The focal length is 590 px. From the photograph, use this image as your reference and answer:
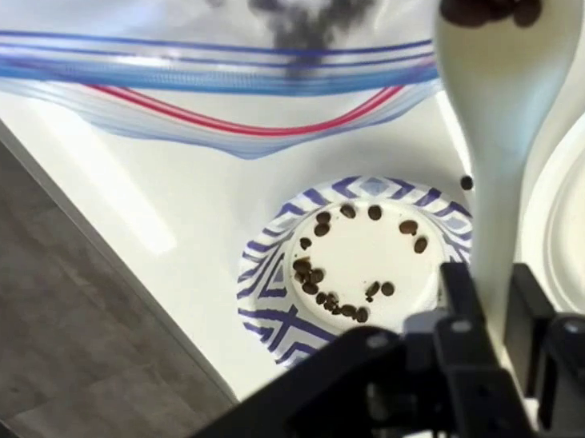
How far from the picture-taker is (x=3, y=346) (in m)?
1.618

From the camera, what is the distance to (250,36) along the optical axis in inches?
11.85

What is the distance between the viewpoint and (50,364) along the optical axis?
1648 millimetres

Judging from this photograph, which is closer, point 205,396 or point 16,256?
point 16,256

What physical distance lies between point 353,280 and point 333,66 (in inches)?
7.03

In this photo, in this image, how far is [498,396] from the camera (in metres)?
0.092

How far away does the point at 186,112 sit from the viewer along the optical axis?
248 mm

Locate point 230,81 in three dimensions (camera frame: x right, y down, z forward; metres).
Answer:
(-0.022, -0.051, 0.226)

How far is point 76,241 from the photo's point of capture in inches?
56.53

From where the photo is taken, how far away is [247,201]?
34.7cm

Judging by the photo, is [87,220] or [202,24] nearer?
[202,24]

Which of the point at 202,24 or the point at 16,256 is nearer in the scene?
the point at 202,24

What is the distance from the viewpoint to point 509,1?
5.52 inches

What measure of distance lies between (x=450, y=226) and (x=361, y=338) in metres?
0.207

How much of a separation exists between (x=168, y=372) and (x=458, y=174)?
145.6cm

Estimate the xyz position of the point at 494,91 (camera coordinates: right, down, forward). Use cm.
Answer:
(5.1, -3.3, 14.5)

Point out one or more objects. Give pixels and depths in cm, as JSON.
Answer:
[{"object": "white spoon", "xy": [508, 108], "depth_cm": 14.5}, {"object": "blue-patterned bowl", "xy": [262, 276], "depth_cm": 34.1}, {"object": "open zip bag", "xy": [181, 77], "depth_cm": 22.9}]

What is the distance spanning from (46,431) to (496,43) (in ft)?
6.324
